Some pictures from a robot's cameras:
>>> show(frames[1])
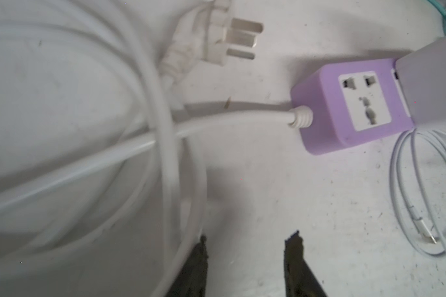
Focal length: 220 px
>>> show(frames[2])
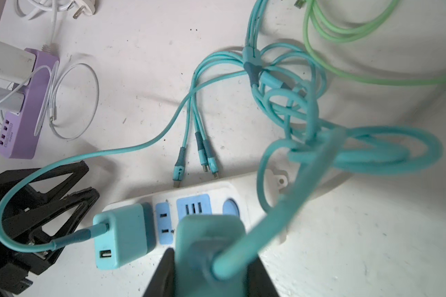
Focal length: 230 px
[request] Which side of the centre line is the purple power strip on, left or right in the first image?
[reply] right
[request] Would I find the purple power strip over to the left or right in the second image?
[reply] left
